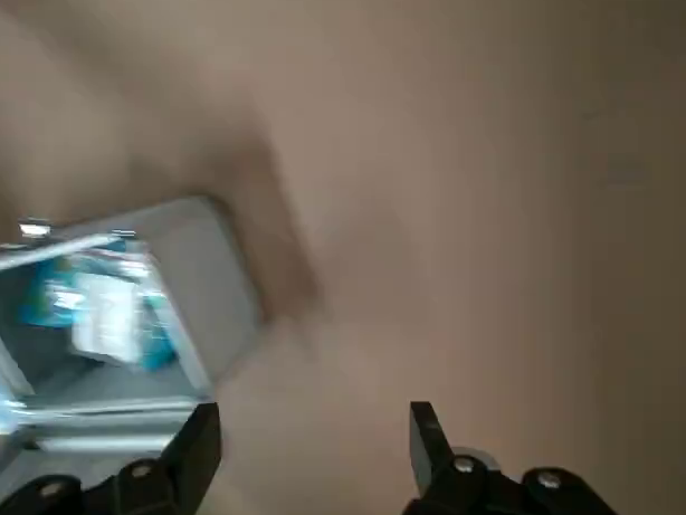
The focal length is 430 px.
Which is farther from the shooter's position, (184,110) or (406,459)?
(406,459)

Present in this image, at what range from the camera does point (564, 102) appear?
0.312m

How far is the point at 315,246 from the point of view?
0.408 meters

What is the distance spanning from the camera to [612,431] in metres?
0.408

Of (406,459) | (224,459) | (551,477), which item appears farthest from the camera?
(224,459)

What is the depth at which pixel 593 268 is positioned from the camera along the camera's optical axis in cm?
35.2

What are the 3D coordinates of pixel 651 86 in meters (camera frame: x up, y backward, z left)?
(0.117, -0.296, -0.211)

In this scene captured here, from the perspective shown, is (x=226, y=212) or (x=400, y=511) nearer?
(x=226, y=212)

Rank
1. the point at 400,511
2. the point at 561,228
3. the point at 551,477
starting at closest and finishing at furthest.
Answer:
1. the point at 551,477
2. the point at 561,228
3. the point at 400,511

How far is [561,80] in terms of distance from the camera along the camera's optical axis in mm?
307

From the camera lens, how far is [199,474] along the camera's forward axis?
0.124m

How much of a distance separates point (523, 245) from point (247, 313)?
0.887 feet

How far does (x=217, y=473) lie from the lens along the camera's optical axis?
58.1 cm

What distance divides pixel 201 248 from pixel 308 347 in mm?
153

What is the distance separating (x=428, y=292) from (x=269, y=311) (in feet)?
0.543

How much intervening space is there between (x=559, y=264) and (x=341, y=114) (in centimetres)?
21.8

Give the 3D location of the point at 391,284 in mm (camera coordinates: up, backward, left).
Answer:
(-25, -404, -45)

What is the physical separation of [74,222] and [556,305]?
0.473 m

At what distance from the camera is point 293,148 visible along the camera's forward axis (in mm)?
376

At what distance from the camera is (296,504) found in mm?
567

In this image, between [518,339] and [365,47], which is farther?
[518,339]

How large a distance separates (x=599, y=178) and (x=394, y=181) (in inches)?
6.11

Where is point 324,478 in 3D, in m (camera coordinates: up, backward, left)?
(-0.275, -0.533, 0.023)
